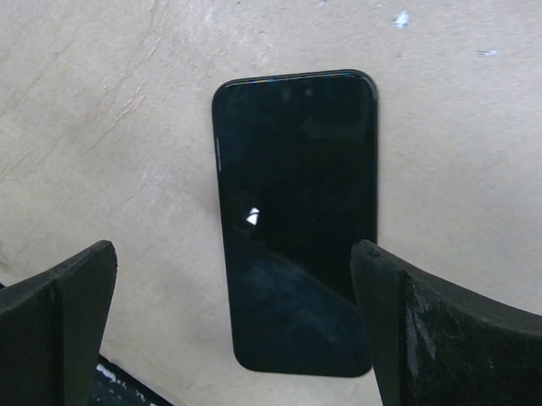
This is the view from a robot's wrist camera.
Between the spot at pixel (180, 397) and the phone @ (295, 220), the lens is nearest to the phone @ (295, 220).
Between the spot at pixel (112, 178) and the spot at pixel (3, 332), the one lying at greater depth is the spot at pixel (112, 178).
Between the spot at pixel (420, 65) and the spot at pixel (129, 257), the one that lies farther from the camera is the spot at pixel (129, 257).
